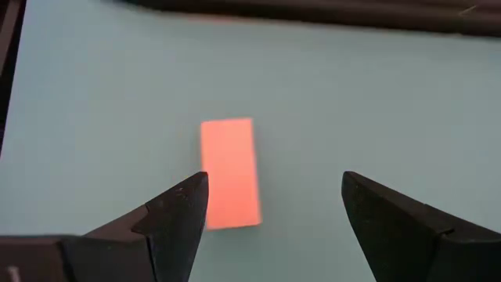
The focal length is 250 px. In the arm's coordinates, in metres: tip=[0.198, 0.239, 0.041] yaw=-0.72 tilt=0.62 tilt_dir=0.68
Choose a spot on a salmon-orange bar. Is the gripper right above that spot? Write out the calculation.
Salmon-orange bar: pixel (229, 172)
Going straight down, the gripper lands at: (261, 194)
Error right in the image ≈ -0.020 m
Error up in the image ≈ 0.011 m
Image right, in the arm's axes = (cos(yaw), sin(yaw)) = (cos(-0.72), sin(-0.72)) = (0.752, -0.659)
Image up, in the arm's axes = (-sin(yaw), cos(yaw)) = (0.659, 0.752)
Move = error right × image right + error up × image up = -0.020 × (0.752, -0.659) + 0.011 × (0.659, 0.752) = (-0.008, 0.021) m
New position = tip + move = (0.198, 0.239) + (-0.008, 0.021) = (0.190, 0.260) m
Length of the move = √((-0.008)² + 0.021²) = 0.022 m
Lined up (within 0.02 m)? 0.022 ≥ 0.02, so no
